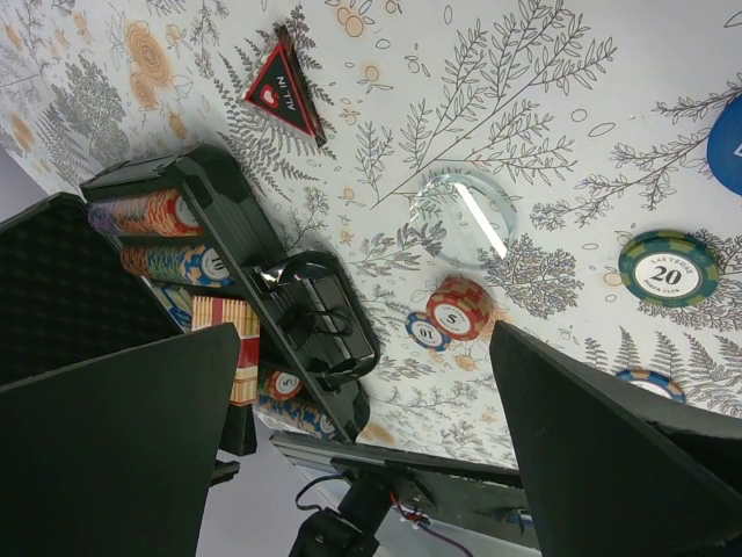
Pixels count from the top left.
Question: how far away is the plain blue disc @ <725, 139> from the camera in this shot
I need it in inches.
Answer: around 6.7 inches

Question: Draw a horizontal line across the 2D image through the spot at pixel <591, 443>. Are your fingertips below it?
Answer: no

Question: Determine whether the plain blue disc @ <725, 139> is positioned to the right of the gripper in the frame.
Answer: yes

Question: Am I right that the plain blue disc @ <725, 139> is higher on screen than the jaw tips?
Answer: yes

